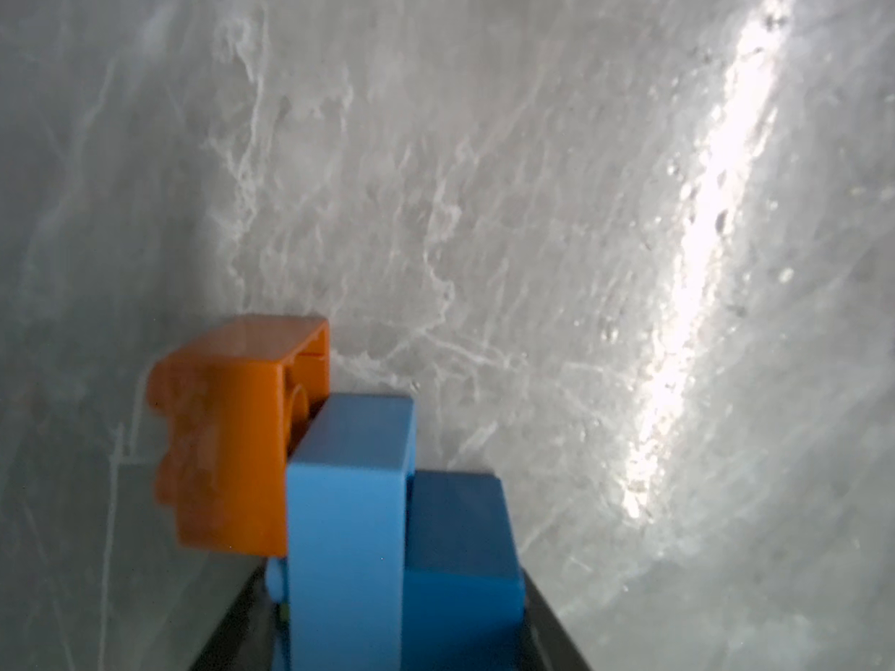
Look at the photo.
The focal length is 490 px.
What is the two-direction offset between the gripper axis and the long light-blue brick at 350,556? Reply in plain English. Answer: You point straight at the long light-blue brick at 350,556 after moving 1cm to the left and 2cm up.
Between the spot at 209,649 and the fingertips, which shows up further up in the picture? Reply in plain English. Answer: In the picture, the fingertips appear further up.
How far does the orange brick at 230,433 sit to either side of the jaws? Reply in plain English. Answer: The lateral shift required before the jaws line up with the orange brick at 230,433 is 3cm to the left.
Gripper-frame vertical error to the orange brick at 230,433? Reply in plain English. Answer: In the gripper frame, the vertical correction needed to align with the orange brick at 230,433 is 3cm up.
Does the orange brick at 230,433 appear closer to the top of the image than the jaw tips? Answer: Yes.
